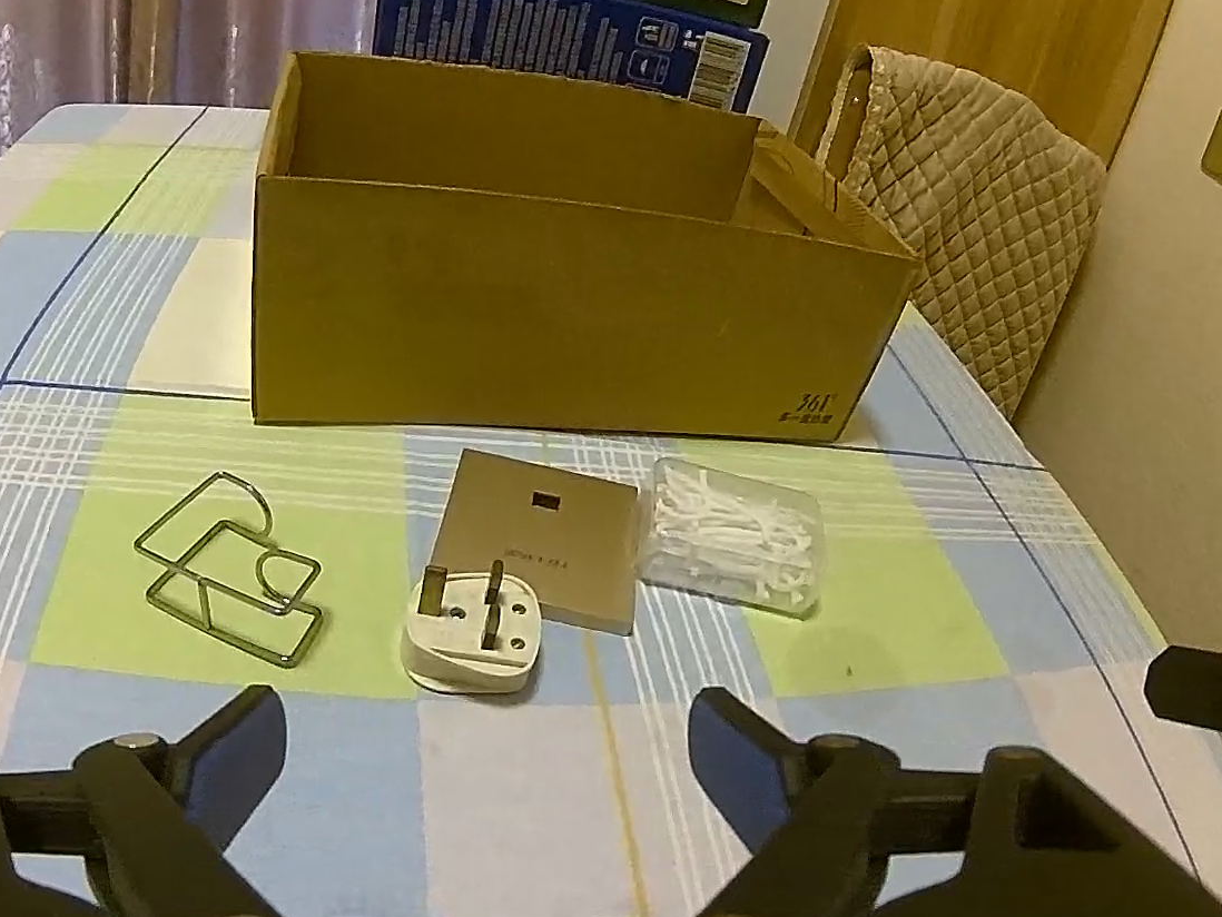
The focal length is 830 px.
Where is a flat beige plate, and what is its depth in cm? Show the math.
Position in the image: (543, 539)
Edges: (442, 519), (642, 563)
Apparent size = sqrt((642 - 442)^2 + (563 - 519)^2) = 205 px
Physical size: about 8.9 cm
Distance from the camera = focal length * physical size / apparent size = 830 * 8.9 / 205 = 36.0 cm
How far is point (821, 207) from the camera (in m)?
0.464
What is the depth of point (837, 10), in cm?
69.1
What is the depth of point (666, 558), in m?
0.352
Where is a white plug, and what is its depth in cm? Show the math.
Position in the image: (473, 633)
Edges: (404, 628), (542, 628)
Apparent size = 542 - 404 = 138 px
Physical size: about 5.1 cm
Distance from the camera = focal length * physical size / apparent size = 830 * 5.1 / 138 = 30.7 cm
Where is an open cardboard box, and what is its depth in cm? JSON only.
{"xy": [565, 316], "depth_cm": 37.8}
